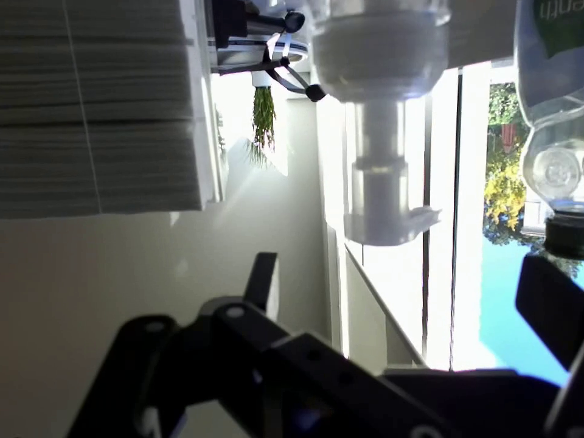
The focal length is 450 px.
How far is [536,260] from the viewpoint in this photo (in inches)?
5.70

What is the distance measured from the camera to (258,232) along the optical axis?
6.787 feet

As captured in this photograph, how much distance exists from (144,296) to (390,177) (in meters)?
2.042

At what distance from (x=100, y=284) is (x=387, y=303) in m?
1.335

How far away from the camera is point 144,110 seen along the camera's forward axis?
0.190 m

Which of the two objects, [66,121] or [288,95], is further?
[288,95]

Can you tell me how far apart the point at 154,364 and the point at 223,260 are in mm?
2002

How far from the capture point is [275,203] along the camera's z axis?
2.052 meters

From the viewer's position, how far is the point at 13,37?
0.179 meters

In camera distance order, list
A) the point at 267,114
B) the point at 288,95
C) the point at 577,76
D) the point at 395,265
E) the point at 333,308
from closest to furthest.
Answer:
the point at 577,76, the point at 395,265, the point at 267,114, the point at 288,95, the point at 333,308

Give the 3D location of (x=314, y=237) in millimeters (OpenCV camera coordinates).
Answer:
(110, 89, 2129)

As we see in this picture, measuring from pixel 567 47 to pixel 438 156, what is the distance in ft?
2.249

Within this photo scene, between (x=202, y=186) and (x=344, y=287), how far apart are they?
183.6cm

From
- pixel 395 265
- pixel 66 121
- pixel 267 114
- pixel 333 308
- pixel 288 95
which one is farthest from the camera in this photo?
pixel 333 308

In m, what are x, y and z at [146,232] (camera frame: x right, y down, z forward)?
(-0.625, 0.057, 1.963)

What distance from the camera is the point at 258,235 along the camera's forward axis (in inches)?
81.64

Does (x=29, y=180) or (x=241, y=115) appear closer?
(x=29, y=180)

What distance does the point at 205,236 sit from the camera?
202.4 cm

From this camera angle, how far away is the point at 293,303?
7.199 feet

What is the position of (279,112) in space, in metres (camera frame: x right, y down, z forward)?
(-0.045, -0.394, 1.654)

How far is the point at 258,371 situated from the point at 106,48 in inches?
5.83

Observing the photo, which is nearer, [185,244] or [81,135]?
[81,135]

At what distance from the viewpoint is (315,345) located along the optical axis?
0.094m
